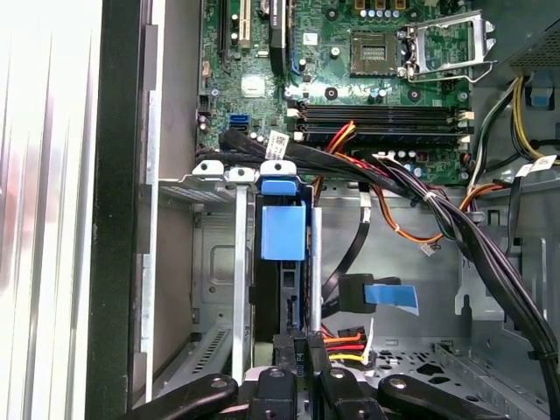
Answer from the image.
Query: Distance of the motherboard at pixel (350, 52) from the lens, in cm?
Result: 31.2 centimetres
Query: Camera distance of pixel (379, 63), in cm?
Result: 31.1 centimetres
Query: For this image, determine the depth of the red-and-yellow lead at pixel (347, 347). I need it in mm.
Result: 177 millimetres
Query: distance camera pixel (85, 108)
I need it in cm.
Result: 33.2 centimetres
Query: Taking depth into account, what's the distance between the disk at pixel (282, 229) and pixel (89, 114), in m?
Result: 0.268 metres
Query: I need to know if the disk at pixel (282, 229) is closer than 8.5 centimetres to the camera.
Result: nope
